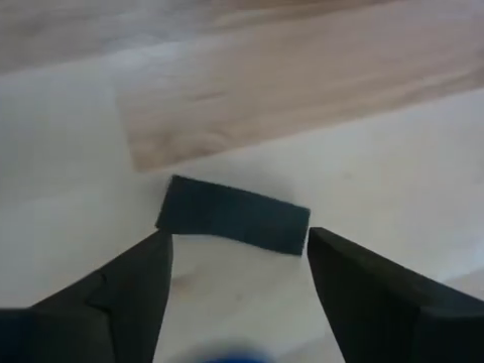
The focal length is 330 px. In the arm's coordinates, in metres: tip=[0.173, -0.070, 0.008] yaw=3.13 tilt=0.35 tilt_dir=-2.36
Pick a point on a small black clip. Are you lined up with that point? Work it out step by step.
Small black clip: pixel (232, 216)
Spot straight below the gripper: (229, 229)
Gap right in the picture ~ 0.001 m
Gap up in the picture ~ 0.006 m
Picture right, in the arm's axes = (cos(yaw), sin(yaw)) = (cos(3.13), sin(3.13)) = (-1.000, 0.012)
Picture up, in the arm's axes = (-sin(yaw), cos(yaw)) = (-0.012, -1.000)
Move = gap right * picture right + gap up * picture up = 0.001 * (-1.000, 0.012) + 0.006 * (-0.012, -1.000) = (-0.001, -0.006) m
Target = tip + move = (0.173, -0.070) + (-0.001, -0.006) = (0.172, -0.076) m
Length of the move = sqrt((-0.001)**2 + (-0.006)**2) = 0.006 m
Lined up (within 0.02 m)? 0.006 < 0.02, so yes
